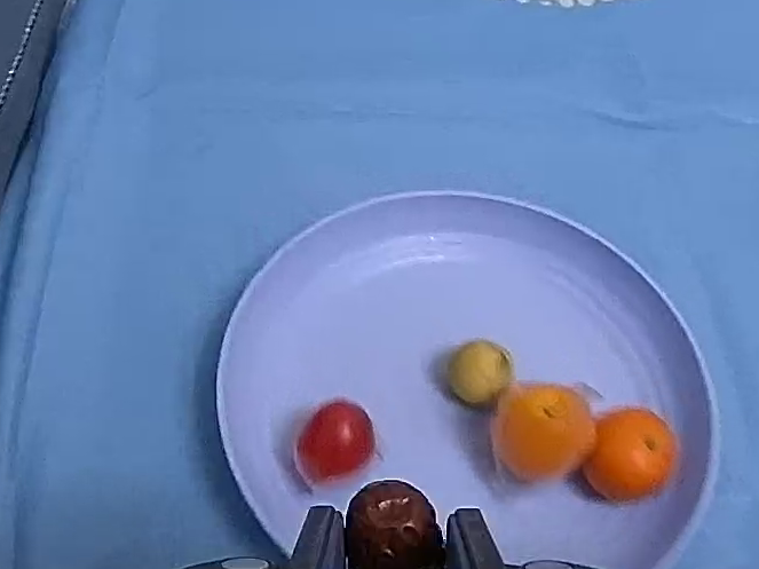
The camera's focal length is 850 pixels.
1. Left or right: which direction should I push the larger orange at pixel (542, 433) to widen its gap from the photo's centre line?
right
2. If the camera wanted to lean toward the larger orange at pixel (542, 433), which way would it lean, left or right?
right
